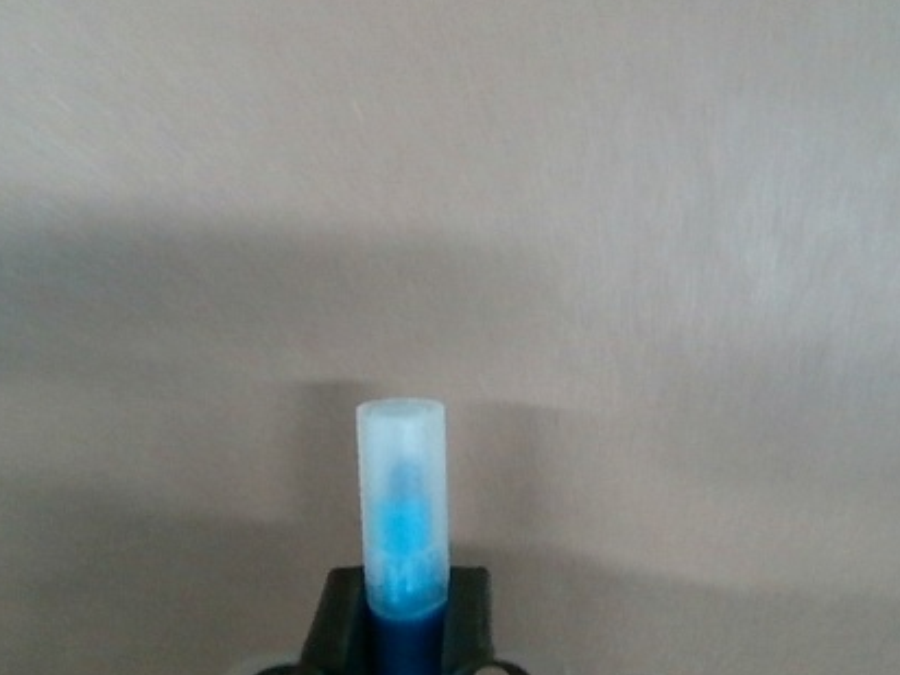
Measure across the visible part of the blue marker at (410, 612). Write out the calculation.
Physical size: about 1.2 cm
Edges: (372, 614), (442, 612)
Size in pixels = sqrt((442 - 372)^2 + (614 - 612)^2) = 70 px
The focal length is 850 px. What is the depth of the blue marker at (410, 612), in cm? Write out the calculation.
Distance = focal length * physical size / size in pixels = 850 * 1.2 / 70 = 14.6 cm
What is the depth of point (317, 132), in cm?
17.9
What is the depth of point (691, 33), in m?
0.18
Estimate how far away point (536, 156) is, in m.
0.18
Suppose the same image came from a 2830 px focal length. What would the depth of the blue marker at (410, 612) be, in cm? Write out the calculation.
Distance = focal length * physical size / size in pixels = 2830 * 1.2 / 70 = 48.5 cm
